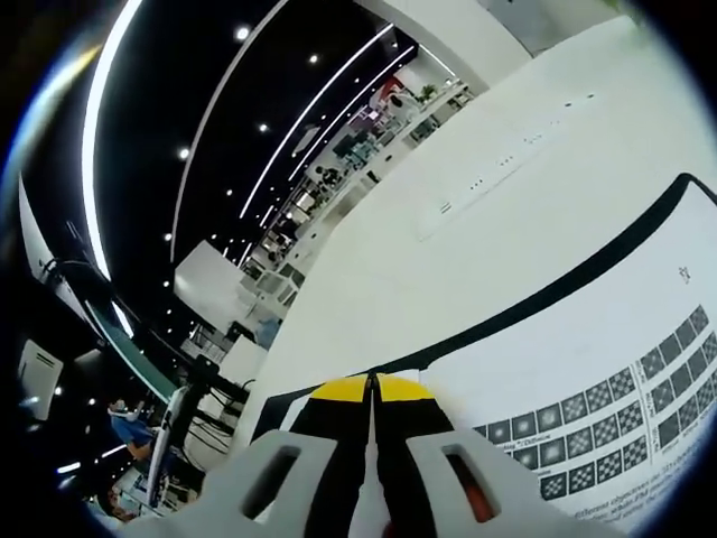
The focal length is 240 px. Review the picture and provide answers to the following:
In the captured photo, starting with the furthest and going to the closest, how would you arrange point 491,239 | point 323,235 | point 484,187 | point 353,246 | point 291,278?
point 291,278 → point 323,235 → point 353,246 → point 484,187 → point 491,239

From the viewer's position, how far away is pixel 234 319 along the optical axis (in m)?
3.827

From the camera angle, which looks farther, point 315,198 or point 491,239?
point 315,198

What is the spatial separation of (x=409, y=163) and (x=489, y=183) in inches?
18.37

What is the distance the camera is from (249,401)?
0.381 meters

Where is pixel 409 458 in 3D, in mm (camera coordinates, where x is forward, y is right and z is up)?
(50, 11, -51)

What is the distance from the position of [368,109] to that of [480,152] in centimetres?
493.1

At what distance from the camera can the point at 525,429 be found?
0.054 metres

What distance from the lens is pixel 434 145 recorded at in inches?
20.73

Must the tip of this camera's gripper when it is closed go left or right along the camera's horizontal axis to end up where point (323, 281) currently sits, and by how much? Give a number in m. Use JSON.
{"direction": "left", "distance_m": 0.096}

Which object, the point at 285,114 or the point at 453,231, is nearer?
the point at 453,231

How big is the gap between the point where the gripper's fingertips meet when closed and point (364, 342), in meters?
0.076

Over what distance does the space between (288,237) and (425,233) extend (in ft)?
17.021

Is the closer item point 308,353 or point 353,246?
point 308,353

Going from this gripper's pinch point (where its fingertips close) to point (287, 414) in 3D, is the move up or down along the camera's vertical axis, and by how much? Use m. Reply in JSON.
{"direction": "down", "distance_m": 0.094}

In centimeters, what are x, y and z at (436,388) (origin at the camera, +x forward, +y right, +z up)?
(10.1, 3.3, -5.4)

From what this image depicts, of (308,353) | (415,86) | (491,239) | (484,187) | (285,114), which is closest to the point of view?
(491,239)

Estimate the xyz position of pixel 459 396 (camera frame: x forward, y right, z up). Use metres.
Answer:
(0.087, 0.040, -0.052)

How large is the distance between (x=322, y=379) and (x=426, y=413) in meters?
0.168

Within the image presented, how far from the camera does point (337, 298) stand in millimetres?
337

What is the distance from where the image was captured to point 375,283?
265 millimetres

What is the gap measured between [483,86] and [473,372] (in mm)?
2697

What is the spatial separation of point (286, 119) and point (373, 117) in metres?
1.753

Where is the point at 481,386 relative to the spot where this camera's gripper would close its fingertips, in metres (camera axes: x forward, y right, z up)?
(-0.043, 0.043, 0.016)

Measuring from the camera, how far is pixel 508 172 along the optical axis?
0.180m

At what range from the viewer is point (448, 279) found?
16.4cm

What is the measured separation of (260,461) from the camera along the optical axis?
0.143 feet
